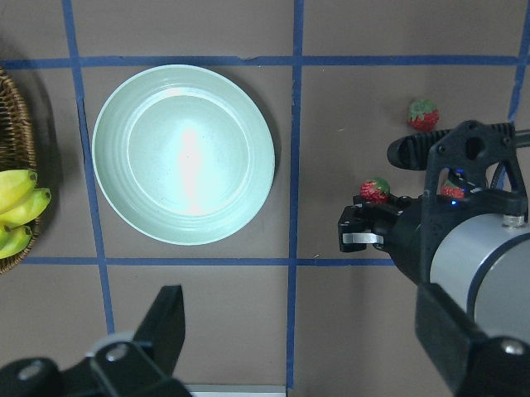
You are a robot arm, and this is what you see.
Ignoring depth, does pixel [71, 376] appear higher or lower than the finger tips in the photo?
lower
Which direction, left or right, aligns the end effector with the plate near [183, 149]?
left
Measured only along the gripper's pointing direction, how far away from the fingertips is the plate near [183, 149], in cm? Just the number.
28.7
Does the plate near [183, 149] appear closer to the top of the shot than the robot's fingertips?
yes
